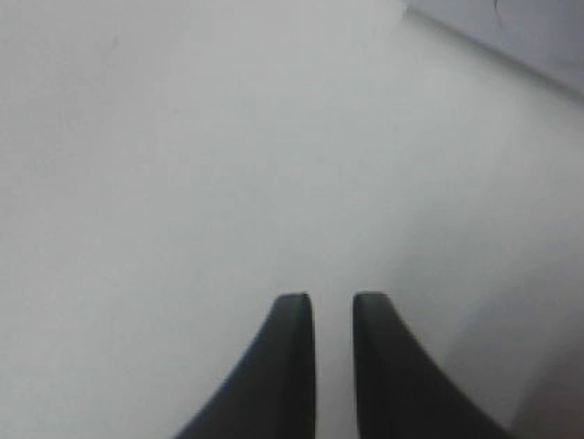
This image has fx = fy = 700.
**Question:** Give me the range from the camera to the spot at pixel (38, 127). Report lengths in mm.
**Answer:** 224 millimeters.

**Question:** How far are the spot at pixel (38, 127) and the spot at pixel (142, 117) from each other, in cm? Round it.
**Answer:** 3 centimeters.

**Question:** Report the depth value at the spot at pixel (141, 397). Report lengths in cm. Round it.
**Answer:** 21 centimeters.

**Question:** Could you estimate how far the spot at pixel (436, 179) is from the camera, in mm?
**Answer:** 228 millimeters.

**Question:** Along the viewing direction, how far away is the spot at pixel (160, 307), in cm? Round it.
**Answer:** 21 centimeters.

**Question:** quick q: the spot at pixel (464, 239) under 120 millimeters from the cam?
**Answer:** No.

